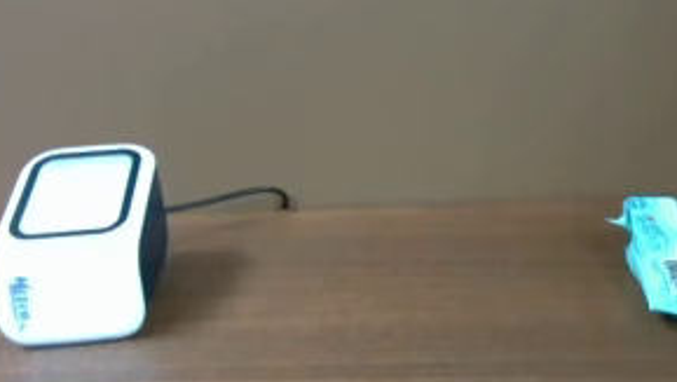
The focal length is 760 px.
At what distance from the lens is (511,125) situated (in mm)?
600

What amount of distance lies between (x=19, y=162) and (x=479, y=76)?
379 millimetres

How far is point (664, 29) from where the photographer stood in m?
0.56

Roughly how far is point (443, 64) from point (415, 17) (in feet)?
0.14

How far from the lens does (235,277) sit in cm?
54.9

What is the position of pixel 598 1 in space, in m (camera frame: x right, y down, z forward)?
(0.195, -0.142, 0.552)

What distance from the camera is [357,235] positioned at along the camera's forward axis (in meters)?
0.59

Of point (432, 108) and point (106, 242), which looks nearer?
point (106, 242)

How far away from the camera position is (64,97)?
63.4 cm

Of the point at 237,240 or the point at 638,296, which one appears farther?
the point at 237,240

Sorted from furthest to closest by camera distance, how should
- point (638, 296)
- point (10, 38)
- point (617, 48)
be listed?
1. point (10, 38)
2. point (617, 48)
3. point (638, 296)

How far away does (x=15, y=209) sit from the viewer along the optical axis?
1.672 feet

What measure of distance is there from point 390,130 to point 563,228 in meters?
0.16

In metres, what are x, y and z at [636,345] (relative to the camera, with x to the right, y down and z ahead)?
(0.173, 0.090, 0.420)

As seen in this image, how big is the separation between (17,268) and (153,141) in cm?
19.0

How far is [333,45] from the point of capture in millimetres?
591

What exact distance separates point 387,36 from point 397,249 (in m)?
0.16

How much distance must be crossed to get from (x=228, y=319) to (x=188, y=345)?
1.26 inches

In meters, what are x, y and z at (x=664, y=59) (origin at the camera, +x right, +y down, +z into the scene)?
(0.252, -0.102, 0.564)

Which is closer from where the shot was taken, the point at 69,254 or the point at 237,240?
the point at 69,254

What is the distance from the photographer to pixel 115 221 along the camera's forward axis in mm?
490

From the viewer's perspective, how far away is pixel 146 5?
0.60 meters

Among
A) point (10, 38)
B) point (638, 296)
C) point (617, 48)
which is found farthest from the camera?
point (10, 38)
